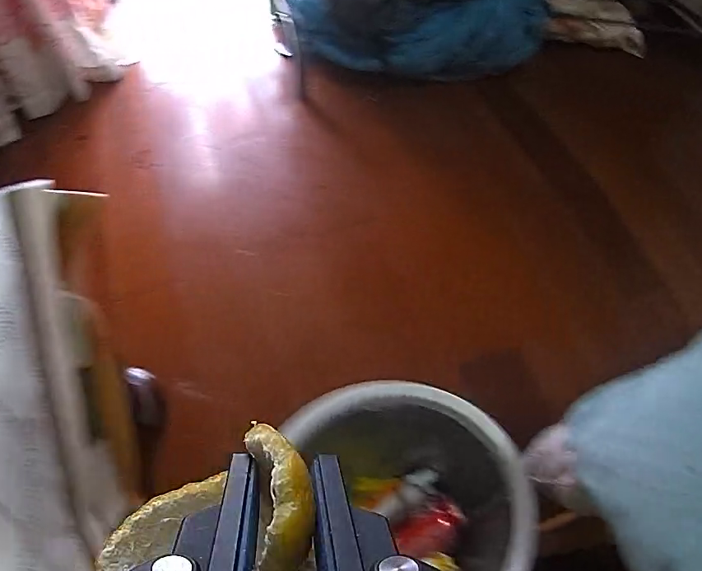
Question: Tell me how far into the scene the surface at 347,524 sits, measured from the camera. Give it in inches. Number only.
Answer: 3.7

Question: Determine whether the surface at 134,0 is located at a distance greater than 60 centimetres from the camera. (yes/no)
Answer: yes

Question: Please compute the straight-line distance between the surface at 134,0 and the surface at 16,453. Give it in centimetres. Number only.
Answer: 173.3

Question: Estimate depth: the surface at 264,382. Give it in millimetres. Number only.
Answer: 737

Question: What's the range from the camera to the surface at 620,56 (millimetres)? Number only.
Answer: 1286

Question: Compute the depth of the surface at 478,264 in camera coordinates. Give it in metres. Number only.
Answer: 0.858

